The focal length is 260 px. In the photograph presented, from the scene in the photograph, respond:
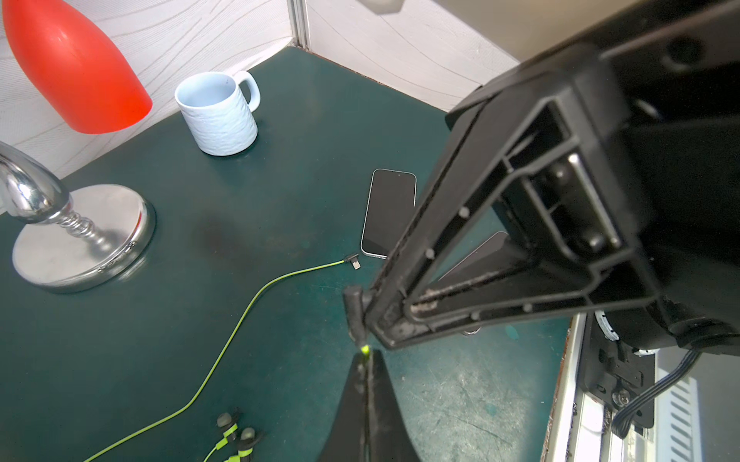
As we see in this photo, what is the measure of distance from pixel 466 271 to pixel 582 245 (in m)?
0.035

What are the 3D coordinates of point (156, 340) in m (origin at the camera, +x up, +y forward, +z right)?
(-0.123, 0.290, -0.236)

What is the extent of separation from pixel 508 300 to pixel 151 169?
525 millimetres

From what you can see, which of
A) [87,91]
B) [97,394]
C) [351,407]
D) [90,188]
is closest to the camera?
[351,407]

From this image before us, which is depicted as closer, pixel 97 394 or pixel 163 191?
pixel 97 394

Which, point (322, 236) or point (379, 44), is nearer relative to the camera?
point (322, 236)

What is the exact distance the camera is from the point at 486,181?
0.237 feet

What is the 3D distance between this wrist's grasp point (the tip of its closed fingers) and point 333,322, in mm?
225

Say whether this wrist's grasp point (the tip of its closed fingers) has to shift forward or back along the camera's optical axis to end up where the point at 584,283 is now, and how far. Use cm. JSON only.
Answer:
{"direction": "back", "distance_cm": 2.7}

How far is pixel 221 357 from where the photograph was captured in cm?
28.5

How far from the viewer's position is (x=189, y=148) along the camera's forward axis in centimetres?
44.2

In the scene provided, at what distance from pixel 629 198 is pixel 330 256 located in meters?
0.315

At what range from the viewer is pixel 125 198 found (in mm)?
360

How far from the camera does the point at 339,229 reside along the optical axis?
37.4 cm

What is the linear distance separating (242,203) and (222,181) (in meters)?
0.058

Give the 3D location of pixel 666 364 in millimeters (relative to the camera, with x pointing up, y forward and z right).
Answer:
(-149, 293, 341)

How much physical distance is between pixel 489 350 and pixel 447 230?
0.287 meters

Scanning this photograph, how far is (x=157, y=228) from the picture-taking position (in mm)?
362

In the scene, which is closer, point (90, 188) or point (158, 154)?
point (90, 188)

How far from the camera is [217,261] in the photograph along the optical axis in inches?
13.43

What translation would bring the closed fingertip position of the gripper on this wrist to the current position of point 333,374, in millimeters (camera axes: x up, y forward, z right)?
(-103, 186, -35)

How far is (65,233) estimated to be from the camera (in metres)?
0.326

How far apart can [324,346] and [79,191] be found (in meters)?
0.397

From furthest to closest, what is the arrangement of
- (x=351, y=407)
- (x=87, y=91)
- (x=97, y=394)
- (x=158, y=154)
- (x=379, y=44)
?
1. (x=379, y=44)
2. (x=158, y=154)
3. (x=97, y=394)
4. (x=87, y=91)
5. (x=351, y=407)

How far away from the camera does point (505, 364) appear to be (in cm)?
29.4

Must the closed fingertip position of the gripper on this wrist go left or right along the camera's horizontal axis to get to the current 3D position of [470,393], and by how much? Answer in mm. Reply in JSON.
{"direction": "right", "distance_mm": 112}

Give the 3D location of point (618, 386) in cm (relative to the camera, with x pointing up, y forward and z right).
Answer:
(-16.4, 27.7, 27.0)
